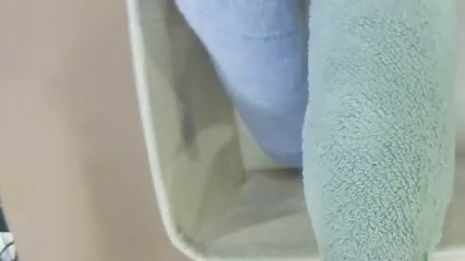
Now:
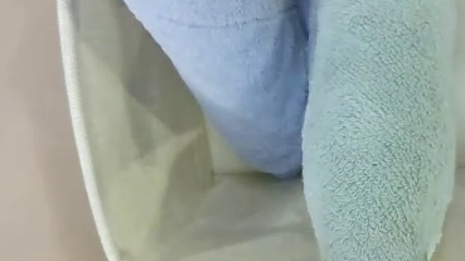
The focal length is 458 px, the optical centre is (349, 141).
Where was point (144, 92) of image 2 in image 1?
[191, 97]
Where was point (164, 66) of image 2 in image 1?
[204, 76]
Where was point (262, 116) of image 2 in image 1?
[291, 113]
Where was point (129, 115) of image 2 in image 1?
[181, 115]
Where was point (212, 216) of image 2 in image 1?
[248, 203]
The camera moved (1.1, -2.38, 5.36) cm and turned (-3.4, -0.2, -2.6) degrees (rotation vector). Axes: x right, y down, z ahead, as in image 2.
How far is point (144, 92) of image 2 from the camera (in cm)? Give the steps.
In image 1: (191, 97)
Lens distortion: too large to triangulate
Depth ≈ 23.4 cm
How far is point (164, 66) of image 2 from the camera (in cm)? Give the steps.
In image 1: (204, 76)
Lens distortion: too large to triangulate
Depth ≈ 25.4 cm
